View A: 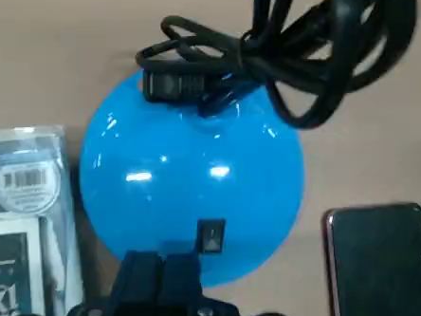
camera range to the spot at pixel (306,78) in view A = 10.1 cm.
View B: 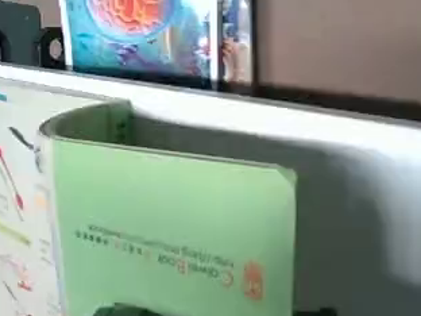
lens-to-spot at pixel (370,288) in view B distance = 18.0 cm.
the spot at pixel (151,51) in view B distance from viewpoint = 39.0 cm.
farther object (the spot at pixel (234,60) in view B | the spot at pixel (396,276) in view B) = The spot at pixel (234,60) in view B.
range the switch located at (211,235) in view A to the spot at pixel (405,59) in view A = 20.2 cm.
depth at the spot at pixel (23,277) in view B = 36.2 cm.
